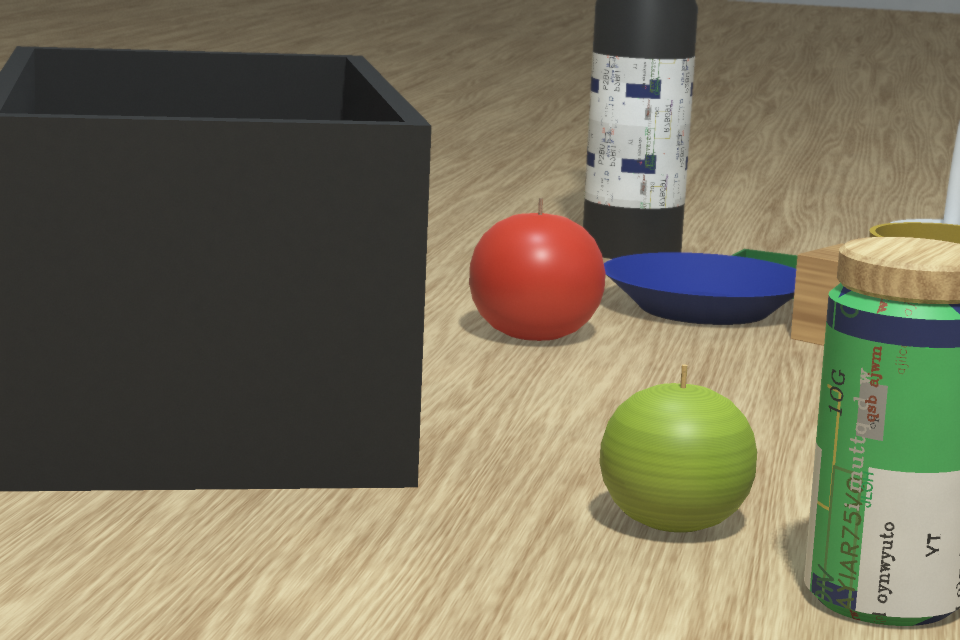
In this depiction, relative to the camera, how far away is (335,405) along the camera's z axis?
0.905 meters

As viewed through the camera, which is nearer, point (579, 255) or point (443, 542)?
point (443, 542)

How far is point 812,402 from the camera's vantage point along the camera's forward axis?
1099 mm

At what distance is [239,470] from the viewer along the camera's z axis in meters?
0.905

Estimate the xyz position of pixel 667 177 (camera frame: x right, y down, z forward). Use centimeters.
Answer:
(13.9, -10.5, 145.7)

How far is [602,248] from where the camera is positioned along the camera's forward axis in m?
1.473

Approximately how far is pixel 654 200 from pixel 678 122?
60 millimetres

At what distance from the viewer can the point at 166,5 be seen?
11.689ft

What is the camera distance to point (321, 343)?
897mm

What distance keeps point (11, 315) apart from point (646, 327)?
49.8 centimetres

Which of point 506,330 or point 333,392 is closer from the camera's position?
point 333,392

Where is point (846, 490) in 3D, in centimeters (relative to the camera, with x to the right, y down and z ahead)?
(14.3, 6.7, 76.9)

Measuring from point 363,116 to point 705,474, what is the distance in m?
0.323

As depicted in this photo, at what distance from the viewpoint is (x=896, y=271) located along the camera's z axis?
2.443ft

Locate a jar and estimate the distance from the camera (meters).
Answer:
(889, 436), 0.756 meters

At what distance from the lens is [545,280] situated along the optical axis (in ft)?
3.833

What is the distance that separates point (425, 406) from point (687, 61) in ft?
1.611
